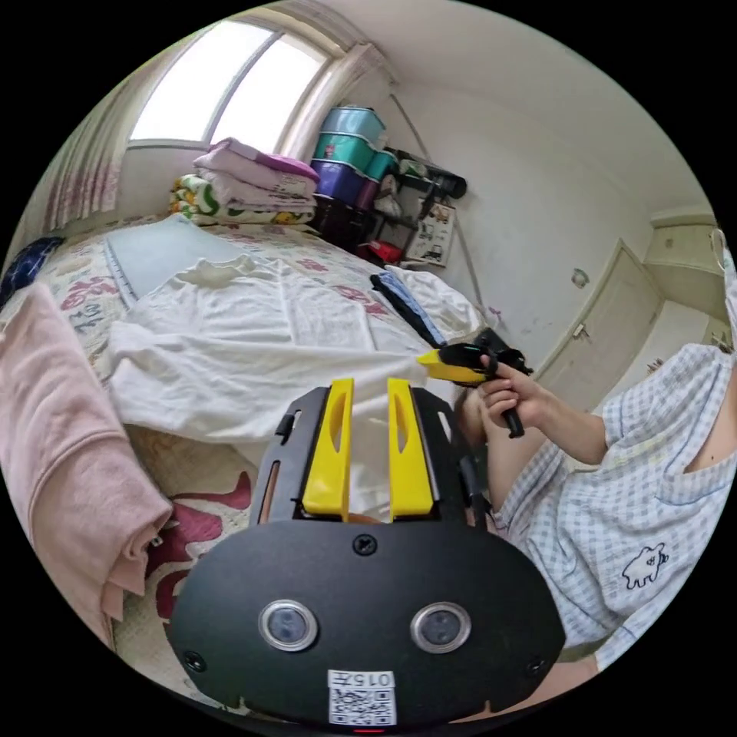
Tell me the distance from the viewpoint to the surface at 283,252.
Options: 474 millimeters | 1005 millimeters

1005 millimeters

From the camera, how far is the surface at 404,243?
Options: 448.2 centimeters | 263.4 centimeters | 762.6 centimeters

263.4 centimeters

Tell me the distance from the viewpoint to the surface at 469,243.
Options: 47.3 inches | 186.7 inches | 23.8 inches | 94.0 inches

94.0 inches

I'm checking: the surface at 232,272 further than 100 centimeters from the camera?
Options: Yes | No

No

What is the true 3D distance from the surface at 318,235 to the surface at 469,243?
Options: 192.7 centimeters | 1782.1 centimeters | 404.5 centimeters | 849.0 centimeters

192.7 centimeters

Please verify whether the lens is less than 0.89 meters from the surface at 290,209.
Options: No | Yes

No

